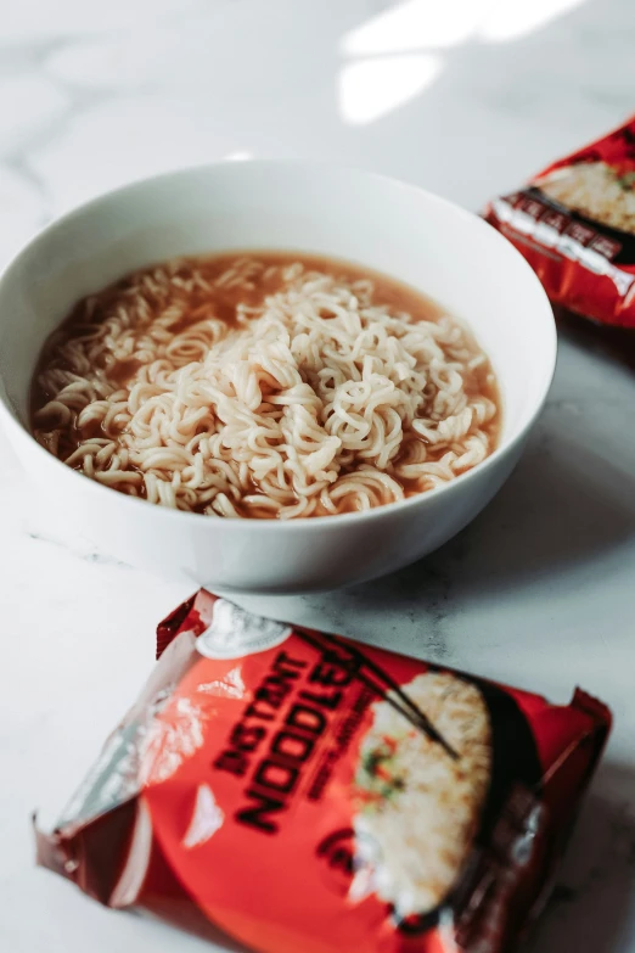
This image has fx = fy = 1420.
Measure the ramen noodle located at 263,387 for me, longest side. Measure in cm. Roughly is fine.
14 cm
